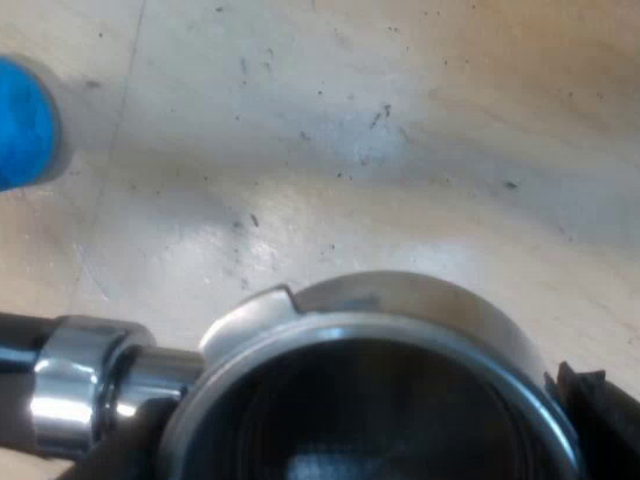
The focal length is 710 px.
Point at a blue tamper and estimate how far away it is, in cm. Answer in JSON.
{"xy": [14, 123], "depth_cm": 25.6}
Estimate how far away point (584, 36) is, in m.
0.24
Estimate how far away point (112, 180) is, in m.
0.28
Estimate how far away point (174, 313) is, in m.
0.29
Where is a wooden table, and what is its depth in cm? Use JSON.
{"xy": [447, 153], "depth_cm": 26.0}
